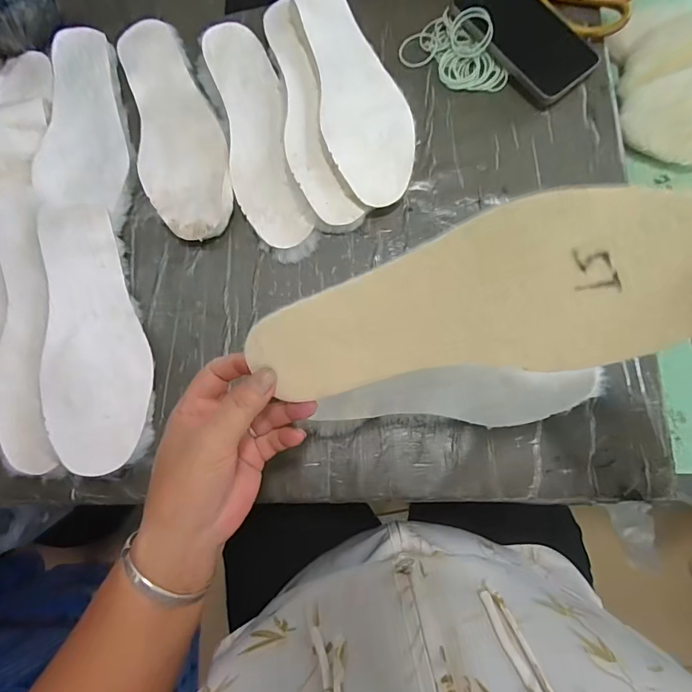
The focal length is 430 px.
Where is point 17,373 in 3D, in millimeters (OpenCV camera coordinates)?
(-303, 25, 393)

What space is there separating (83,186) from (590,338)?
478mm

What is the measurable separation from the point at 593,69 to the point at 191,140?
1.393 feet

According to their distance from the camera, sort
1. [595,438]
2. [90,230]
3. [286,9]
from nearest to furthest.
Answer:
[595,438], [90,230], [286,9]

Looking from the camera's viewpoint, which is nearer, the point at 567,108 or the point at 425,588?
the point at 425,588

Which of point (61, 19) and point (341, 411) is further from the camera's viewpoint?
point (61, 19)

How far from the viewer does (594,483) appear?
36.8 cm

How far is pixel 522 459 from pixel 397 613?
7.73 inches

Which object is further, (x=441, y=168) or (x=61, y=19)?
(x=61, y=19)

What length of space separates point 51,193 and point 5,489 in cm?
29.1

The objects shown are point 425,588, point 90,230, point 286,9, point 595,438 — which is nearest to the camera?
point 425,588

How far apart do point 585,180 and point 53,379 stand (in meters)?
0.545

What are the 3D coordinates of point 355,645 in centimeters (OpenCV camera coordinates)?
(0.5, 16.6, 23.6)

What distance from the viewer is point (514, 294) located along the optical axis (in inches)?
8.82

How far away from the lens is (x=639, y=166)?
47.7cm

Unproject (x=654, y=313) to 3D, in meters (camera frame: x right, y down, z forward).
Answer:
(0.152, -0.016, 0.210)

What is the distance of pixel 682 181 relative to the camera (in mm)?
479

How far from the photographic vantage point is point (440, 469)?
381 mm

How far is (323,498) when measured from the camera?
1.246 feet

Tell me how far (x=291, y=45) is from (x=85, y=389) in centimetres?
41.1

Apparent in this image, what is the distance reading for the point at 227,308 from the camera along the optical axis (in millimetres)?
429

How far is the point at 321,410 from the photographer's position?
379 mm

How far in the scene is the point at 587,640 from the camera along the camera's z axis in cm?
21.5
